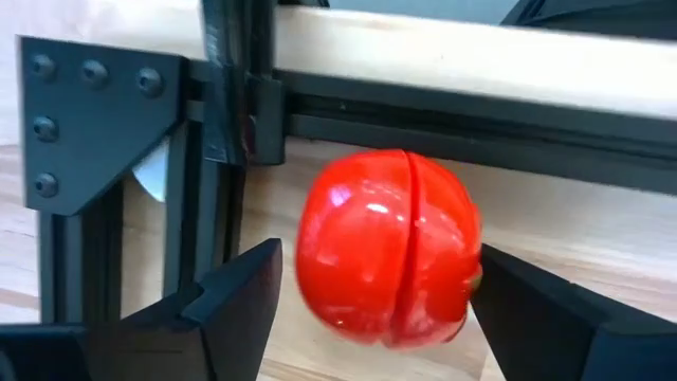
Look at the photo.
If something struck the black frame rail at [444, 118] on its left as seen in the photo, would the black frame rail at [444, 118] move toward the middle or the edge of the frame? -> the edge
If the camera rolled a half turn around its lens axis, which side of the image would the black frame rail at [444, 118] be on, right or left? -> left
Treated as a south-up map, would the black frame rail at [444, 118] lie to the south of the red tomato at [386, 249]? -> yes
